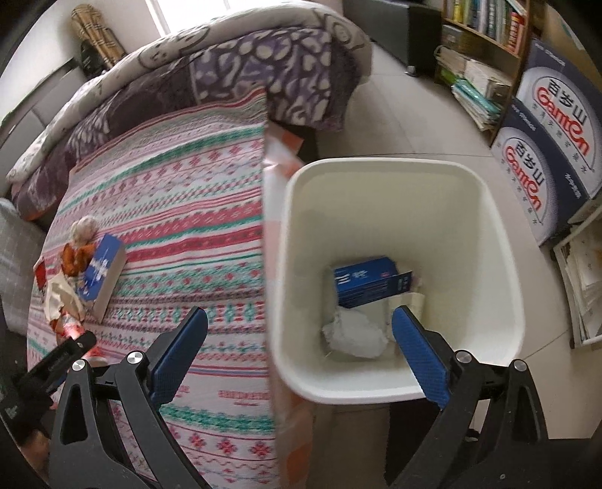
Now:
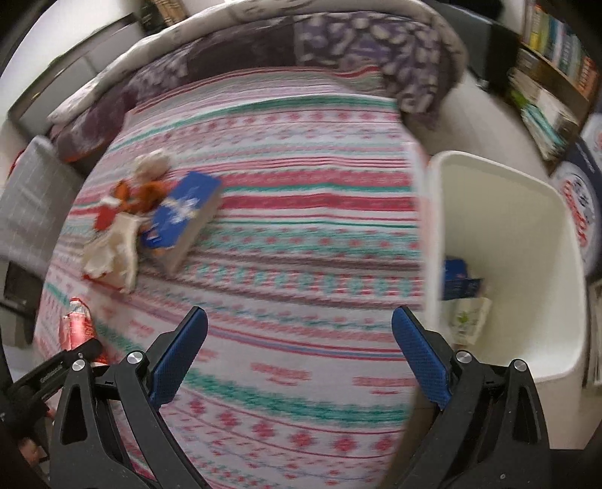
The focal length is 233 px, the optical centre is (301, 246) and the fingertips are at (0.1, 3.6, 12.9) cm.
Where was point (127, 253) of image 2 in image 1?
[74, 306]
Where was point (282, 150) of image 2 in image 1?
[166, 202]
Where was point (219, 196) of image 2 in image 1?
[125, 252]
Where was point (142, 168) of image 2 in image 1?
[76, 234]
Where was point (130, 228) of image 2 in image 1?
[71, 287]
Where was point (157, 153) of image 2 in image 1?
[85, 220]
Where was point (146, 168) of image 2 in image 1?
[78, 234]
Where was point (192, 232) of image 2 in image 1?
[109, 285]
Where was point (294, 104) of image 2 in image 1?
[178, 153]
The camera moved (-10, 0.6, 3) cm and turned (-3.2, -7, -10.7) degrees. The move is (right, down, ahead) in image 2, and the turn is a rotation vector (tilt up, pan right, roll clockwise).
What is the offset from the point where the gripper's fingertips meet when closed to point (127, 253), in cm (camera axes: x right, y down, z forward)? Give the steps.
In image 1: (74, 306)
Lens distortion: too large to triangulate
Depth by eye: about 18.6 cm
Right of the camera: about -17.5 cm
Down from the camera: about 0.8 cm
Offset = (right, down, depth) - fingertips = (-17.5, 0.8, 18.6) - (0.1, 3.6, 12.9) = (-17.6, -2.8, 5.7) cm
Between the fingers? no
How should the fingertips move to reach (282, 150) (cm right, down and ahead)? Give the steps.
In image 1: (166, 202)
Lens distortion: too large to triangulate
Depth by eye: about 22.8 cm
Right of the camera: about -2.0 cm
Down from the camera: about -10.0 cm
Offset = (right, down, depth) - fingertips = (-2.0, -10.0, 22.8) - (0.1, 3.6, 12.9) = (-2.1, -13.6, 9.9) cm
Between the fingers? no
